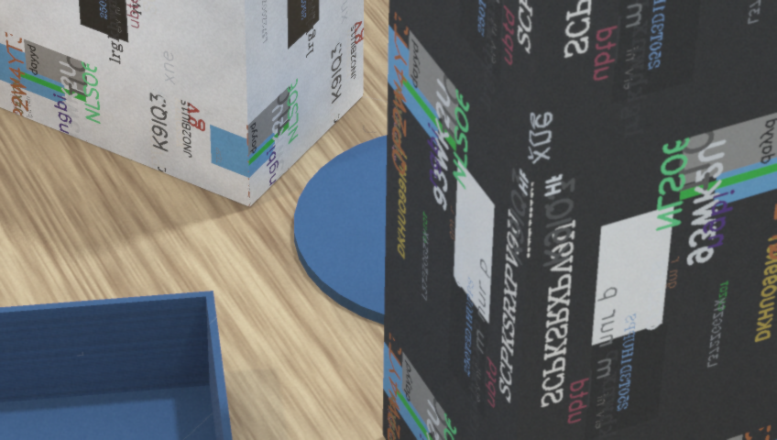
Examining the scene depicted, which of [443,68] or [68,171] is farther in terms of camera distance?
[68,171]

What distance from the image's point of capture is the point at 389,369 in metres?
0.72

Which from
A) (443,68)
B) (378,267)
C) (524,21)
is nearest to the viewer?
(524,21)

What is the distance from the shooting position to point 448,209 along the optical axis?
648 mm

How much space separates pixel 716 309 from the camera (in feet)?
2.13

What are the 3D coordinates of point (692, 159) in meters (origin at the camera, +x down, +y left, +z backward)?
(-0.013, -0.068, -0.615)

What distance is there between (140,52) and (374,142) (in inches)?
3.13

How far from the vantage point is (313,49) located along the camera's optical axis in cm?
81.3

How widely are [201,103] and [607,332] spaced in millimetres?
202

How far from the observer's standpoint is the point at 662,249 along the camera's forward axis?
2.062 ft

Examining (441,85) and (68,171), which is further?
(68,171)

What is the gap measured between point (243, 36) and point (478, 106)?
0.17m

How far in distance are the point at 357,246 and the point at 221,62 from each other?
2.61 inches

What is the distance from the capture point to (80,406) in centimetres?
74.2

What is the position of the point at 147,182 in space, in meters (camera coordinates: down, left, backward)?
(-0.011, 0.072, -0.822)

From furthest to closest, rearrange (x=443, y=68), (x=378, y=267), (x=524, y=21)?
(x=378, y=267) > (x=443, y=68) > (x=524, y=21)

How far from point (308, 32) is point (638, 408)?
197 millimetres

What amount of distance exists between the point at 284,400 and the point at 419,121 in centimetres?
12.8

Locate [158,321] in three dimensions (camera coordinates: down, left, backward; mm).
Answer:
(27, 62, -732)

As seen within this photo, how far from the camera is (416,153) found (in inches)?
25.89

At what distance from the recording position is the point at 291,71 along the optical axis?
806 millimetres

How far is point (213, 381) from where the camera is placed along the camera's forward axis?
28.33 inches

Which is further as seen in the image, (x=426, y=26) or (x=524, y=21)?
(x=426, y=26)
